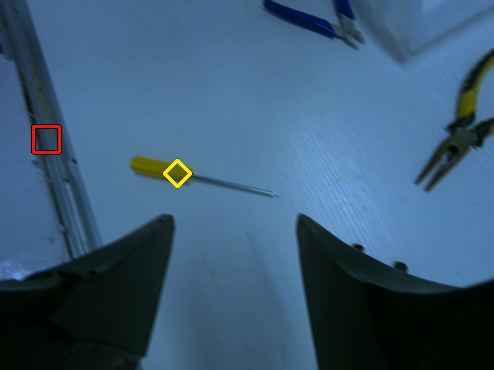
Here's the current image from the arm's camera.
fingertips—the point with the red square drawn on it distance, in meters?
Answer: approximately 0.346 m
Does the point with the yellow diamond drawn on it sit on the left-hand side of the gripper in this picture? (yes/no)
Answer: yes
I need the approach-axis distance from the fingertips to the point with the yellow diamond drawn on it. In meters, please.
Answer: approximately 0.138 m
